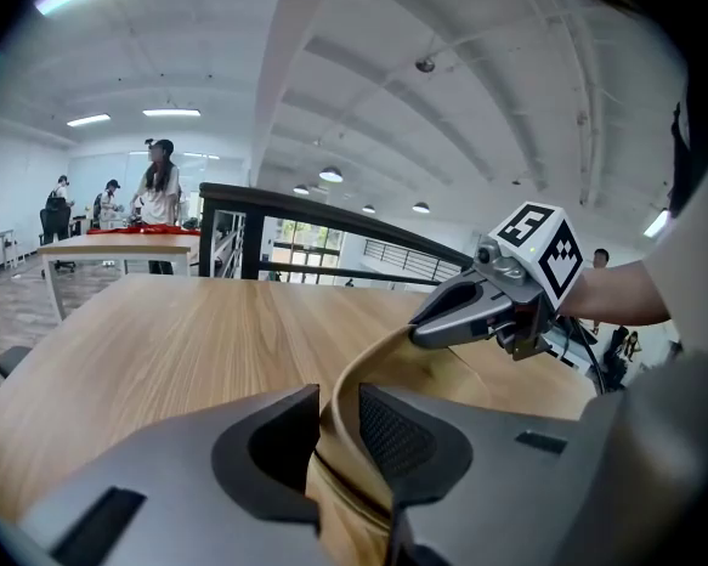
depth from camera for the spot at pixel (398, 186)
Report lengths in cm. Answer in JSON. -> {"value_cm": 623.9}
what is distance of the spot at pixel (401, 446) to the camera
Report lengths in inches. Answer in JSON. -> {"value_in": 2.4}
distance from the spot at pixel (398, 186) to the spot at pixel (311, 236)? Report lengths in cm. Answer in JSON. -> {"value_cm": 371.7}
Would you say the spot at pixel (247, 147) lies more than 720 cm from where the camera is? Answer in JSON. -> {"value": false}
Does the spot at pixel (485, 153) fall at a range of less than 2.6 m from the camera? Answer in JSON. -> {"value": false}
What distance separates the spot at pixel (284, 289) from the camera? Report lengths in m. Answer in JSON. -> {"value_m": 0.475}
